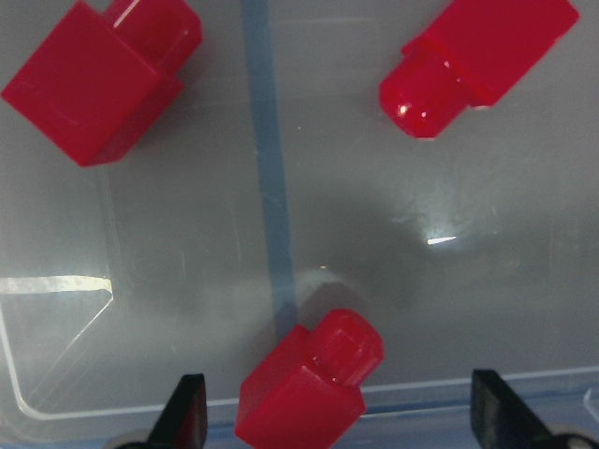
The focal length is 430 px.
Tell me if the surface at (539, 33) is farther away than the surface at (547, 370). Reply YES or NO. NO
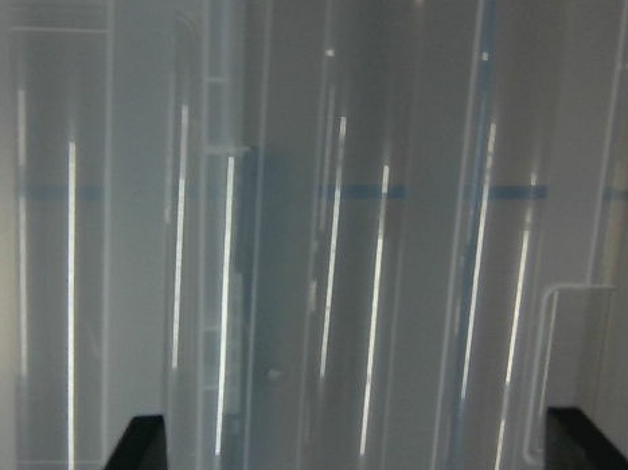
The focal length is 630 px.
Tell me if the surface at (136, 438) is farther away than the surface at (365, 2). Reply YES or NO. NO
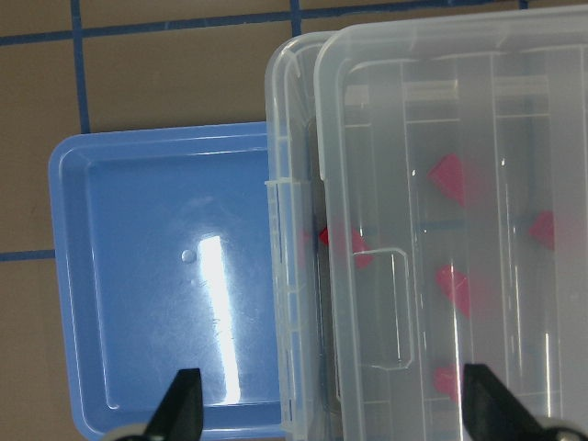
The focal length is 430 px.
Tell me if the surface at (98, 120) is farther away than the surface at (425, 31). Reply YES or NO. YES
